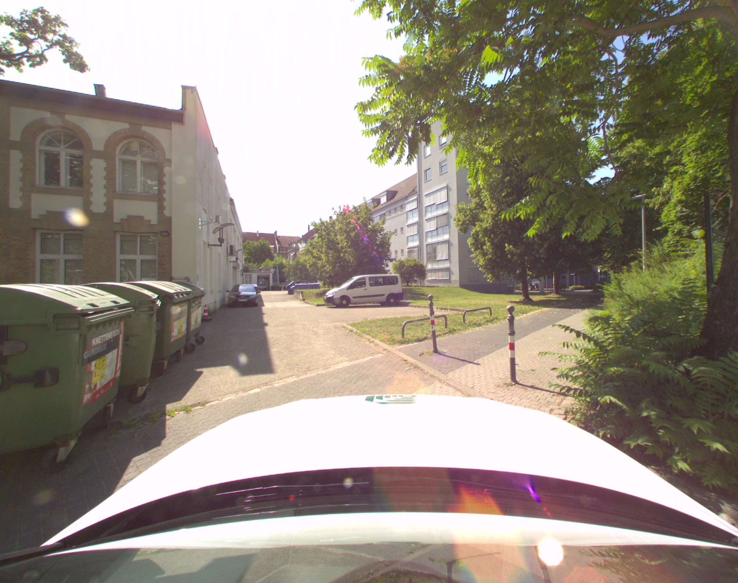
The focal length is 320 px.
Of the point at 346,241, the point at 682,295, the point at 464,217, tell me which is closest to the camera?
the point at 682,295

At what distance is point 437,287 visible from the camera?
3189cm

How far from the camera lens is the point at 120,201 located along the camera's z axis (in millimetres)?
11631

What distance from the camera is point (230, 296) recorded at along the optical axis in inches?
783

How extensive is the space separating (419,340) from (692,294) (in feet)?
16.2

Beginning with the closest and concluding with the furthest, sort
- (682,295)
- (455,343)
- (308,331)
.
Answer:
(682,295)
(455,343)
(308,331)

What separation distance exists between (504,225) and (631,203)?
1528cm

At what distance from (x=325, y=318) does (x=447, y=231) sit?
2690 centimetres

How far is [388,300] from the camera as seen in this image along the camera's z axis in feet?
64.0

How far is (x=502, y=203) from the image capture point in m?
17.0

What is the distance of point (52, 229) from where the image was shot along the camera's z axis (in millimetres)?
11000

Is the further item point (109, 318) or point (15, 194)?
point (15, 194)

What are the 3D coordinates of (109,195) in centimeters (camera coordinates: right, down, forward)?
(-905, -334, 1149)

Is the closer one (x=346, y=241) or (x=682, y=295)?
(x=682, y=295)

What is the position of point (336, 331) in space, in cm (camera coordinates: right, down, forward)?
(-89, 109, 905)

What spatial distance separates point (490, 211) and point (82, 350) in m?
17.8

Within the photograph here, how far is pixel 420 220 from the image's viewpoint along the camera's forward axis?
3960cm

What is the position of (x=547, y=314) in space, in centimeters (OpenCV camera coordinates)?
(679, 86, 1166)

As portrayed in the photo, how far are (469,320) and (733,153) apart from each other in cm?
774

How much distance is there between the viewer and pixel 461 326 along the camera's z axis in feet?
29.5

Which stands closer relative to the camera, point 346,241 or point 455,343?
point 455,343

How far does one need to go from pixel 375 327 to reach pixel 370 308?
7846mm

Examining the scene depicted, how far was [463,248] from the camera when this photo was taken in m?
33.5
